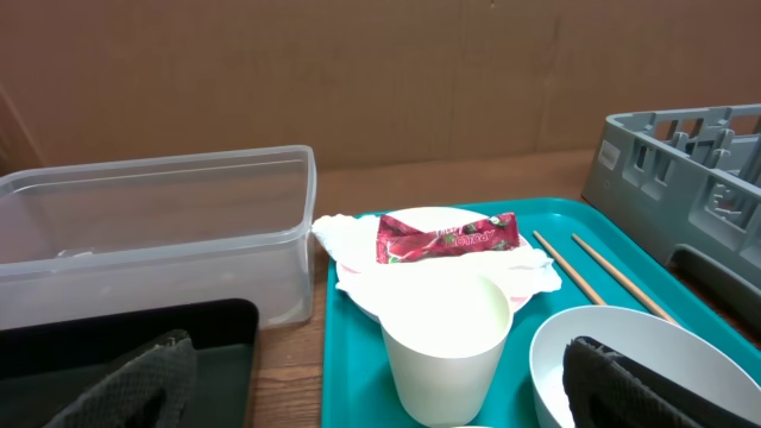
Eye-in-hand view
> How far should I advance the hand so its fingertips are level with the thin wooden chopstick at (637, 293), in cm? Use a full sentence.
The approach-axis offset between the TCP and the thin wooden chopstick at (637, 293) is 19.9 centimetres.
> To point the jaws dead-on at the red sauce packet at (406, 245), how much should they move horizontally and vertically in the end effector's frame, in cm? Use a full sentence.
Aligning the claw with the red sauce packet at (406, 245) in the end effector's frame takes 2.4 centimetres to the right and 11.7 centimetres down.
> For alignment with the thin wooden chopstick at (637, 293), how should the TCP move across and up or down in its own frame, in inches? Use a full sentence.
To line the gripper up with the thin wooden chopstick at (637, 293) in its own frame, it should move 8.8 inches to the right and 5.3 inches down.
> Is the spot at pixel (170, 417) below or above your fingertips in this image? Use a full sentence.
In the image, the spot at pixel (170, 417) is below the fingertips.
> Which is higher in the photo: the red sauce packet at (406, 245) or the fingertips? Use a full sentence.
In the photo, the red sauce packet at (406, 245) appears higher than the fingertips.
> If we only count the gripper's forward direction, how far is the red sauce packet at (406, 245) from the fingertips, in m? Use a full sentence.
The forward offset of the red sauce packet at (406, 245) from the gripper's fingertips along the tool axis is 0.250 metres.
